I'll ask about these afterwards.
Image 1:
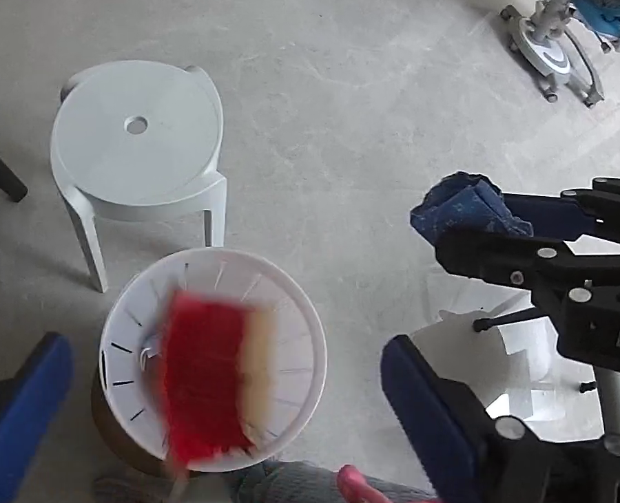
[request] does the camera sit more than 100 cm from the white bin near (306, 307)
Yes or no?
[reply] no
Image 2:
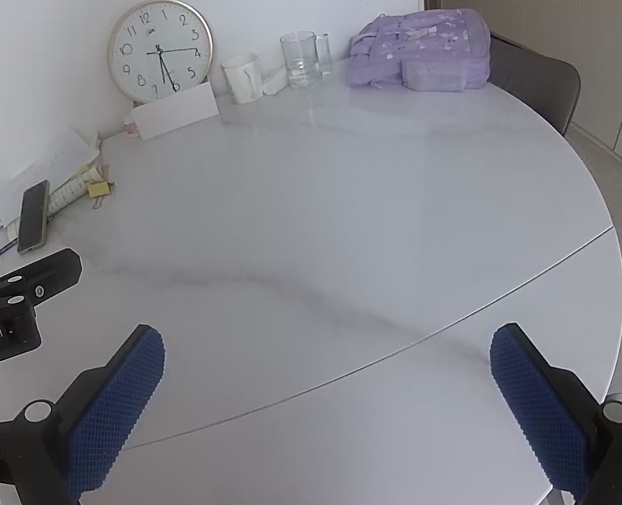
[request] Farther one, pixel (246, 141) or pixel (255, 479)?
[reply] Pixel (246, 141) is deeper.
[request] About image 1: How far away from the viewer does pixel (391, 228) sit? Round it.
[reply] The camera is 117 cm from pixel (391, 228).
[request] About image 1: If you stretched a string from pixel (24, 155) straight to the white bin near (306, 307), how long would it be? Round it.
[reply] 92 cm or so.
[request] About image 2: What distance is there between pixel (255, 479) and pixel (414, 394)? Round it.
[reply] approx 18 cm
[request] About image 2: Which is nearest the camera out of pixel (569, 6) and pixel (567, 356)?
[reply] Pixel (567, 356) is nearer the lens.
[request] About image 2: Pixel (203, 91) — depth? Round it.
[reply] Around 80 cm.
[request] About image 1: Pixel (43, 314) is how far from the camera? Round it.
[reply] Around 83 cm.
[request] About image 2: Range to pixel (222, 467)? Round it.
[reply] Roughly 36 cm.
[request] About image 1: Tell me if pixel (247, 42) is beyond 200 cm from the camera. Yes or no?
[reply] no
